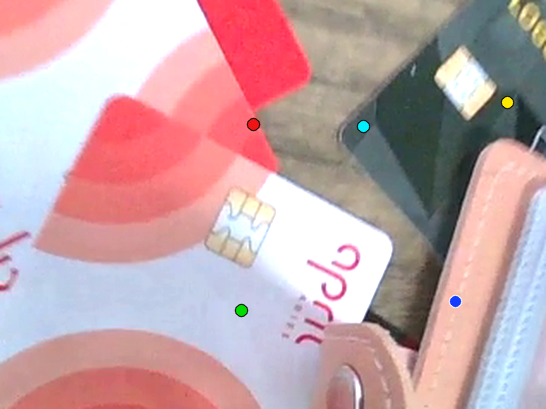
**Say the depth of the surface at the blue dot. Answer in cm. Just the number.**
11.8

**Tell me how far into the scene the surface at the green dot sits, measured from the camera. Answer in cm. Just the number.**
11.3

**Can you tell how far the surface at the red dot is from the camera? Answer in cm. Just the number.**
11.7

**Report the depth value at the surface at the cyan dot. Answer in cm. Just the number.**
12.3

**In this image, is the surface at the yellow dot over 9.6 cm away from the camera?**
yes

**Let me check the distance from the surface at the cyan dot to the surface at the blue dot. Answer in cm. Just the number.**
3.6

